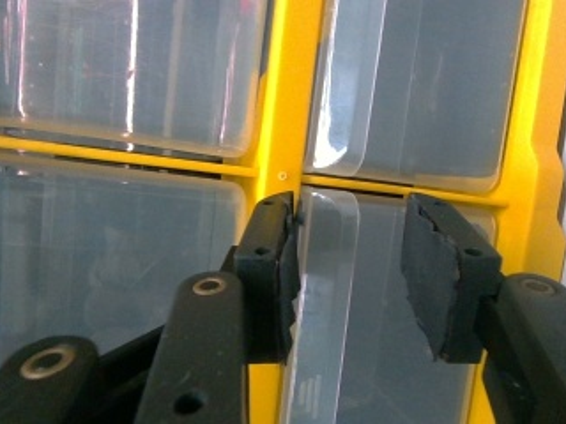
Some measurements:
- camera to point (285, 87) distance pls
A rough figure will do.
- 10 centimetres.
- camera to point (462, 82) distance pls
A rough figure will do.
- 13 centimetres.
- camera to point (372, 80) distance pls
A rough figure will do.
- 10 centimetres.
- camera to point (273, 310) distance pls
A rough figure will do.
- 7 centimetres.
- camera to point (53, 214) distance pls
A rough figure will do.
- 10 centimetres.
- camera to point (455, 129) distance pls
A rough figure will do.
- 13 centimetres.
